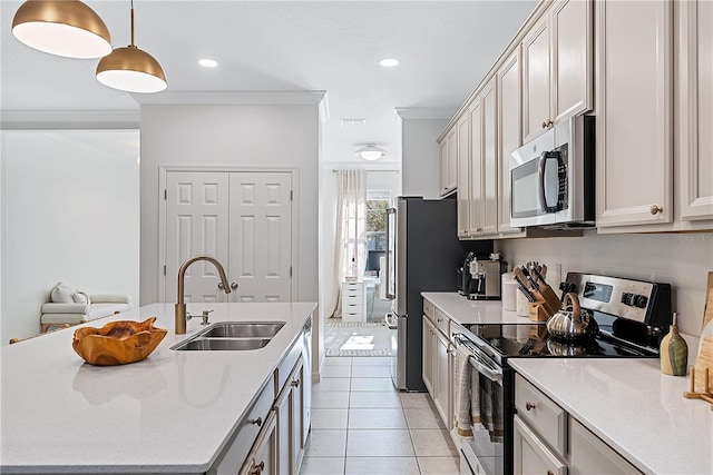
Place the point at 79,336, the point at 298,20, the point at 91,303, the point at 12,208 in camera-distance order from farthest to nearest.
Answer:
1. the point at 91,303
2. the point at 12,208
3. the point at 298,20
4. the point at 79,336

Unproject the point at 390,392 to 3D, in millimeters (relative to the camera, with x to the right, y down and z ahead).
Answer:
(302, 1378, 4309)

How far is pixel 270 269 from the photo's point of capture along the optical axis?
15.3ft

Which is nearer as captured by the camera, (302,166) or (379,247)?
(302,166)

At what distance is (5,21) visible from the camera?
3.09 metres

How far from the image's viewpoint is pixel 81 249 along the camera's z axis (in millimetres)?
7297

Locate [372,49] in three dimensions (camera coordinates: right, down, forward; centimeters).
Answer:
(12, -136, 350)

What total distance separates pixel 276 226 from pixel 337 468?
2.45 meters

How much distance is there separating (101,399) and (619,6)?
203 cm

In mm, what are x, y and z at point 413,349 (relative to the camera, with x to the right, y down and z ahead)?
(511, 1002, 4312)

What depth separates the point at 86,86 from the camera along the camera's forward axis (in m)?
4.35

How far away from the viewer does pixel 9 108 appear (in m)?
5.04

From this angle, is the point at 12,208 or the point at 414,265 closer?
the point at 414,265

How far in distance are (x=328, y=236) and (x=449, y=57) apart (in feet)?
16.3

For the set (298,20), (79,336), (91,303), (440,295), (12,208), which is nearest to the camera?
(79,336)

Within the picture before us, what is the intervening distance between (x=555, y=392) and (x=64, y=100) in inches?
203

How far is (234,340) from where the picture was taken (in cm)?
239

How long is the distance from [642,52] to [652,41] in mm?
53

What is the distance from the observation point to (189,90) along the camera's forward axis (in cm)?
451

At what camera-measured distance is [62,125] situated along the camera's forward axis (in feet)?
17.1

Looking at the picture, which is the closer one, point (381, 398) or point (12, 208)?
point (381, 398)

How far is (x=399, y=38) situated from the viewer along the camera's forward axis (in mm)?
3318

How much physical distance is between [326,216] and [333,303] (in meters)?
1.48
